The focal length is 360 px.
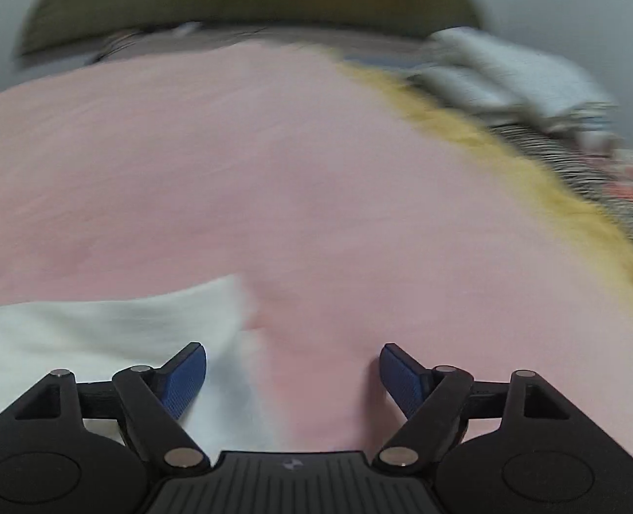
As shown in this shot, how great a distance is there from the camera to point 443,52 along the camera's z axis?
0.651 metres

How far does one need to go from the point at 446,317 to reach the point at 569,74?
2.460 ft

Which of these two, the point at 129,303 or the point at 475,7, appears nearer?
the point at 129,303

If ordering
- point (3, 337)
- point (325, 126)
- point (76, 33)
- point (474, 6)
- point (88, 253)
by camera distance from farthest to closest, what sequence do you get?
point (474, 6), point (76, 33), point (325, 126), point (88, 253), point (3, 337)

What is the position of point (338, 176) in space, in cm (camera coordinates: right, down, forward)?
(1.6, -5.8, 26.3)

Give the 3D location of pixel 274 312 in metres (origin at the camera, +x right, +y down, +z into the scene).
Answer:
(-0.020, 0.026, 0.168)

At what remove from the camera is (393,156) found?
30.2 cm

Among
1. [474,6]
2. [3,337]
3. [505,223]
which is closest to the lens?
[3,337]

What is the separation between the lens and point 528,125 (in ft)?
1.781

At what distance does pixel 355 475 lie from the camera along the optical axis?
5.0 centimetres

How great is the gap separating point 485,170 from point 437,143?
56mm

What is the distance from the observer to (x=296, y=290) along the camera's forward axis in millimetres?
179

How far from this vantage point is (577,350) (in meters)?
0.171

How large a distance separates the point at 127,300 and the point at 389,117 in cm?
32.9

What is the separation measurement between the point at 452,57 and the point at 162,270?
2.337 feet

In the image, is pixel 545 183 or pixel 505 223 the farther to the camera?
pixel 545 183

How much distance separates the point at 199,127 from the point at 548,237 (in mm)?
314

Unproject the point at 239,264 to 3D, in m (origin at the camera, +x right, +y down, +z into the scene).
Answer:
(-0.040, 0.004, 0.188)

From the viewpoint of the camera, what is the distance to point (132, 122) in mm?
304

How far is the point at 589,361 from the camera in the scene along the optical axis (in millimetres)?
166

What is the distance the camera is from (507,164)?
35.6cm

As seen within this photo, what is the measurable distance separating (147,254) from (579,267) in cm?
30.1

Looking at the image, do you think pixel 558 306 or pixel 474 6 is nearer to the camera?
pixel 558 306
